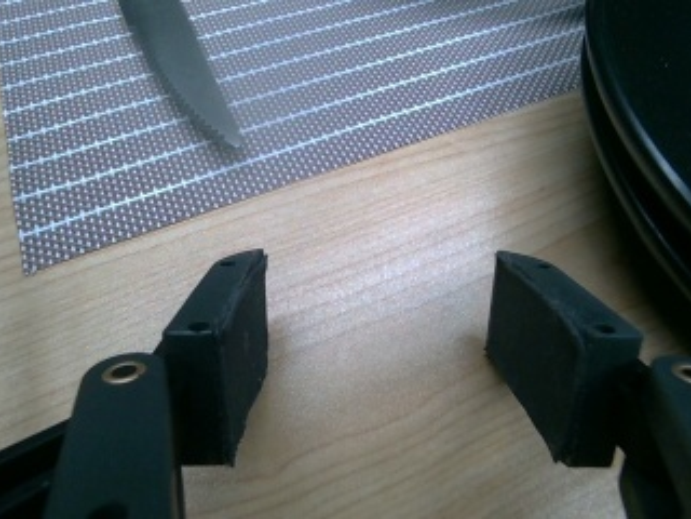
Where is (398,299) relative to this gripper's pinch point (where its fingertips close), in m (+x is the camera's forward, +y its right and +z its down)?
(0.003, 0.005, 0.007)

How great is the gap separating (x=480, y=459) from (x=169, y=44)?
0.156 metres

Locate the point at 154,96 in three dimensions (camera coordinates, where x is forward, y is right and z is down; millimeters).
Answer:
(149, -61, -52)

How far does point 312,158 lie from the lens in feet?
0.449

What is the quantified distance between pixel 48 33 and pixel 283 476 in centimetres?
17.1

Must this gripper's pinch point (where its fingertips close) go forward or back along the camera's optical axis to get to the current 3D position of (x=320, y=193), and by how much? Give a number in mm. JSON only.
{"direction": "forward", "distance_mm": 19}

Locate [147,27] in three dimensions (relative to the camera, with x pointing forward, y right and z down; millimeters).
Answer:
(161, -69, -81)

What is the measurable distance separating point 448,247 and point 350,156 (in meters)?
0.040

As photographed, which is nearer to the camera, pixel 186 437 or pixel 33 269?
pixel 186 437

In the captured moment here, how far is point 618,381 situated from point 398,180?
81 millimetres

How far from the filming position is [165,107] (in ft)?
0.481

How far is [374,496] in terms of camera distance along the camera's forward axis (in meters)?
0.093

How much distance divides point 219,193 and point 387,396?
0.232ft

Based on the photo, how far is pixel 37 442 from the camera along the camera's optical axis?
0.201 ft

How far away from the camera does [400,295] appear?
11.6 centimetres

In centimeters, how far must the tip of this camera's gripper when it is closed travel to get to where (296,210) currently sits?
3.0

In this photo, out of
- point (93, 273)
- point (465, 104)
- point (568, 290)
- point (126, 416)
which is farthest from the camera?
point (465, 104)

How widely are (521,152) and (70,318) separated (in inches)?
5.13

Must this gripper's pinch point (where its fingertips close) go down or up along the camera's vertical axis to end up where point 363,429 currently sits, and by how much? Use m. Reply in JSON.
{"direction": "down", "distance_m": 0.034}

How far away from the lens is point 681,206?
0.085m

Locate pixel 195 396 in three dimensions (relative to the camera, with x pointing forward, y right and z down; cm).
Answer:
(6.8, -2.2, 2.0)

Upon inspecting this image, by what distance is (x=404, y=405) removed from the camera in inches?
4.03

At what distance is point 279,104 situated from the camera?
148mm

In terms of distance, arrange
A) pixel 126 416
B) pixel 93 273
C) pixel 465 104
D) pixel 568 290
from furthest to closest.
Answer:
pixel 465 104, pixel 93 273, pixel 568 290, pixel 126 416

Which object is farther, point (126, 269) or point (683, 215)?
point (126, 269)

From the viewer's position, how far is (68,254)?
0.389 feet

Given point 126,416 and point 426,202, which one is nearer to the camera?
point 126,416
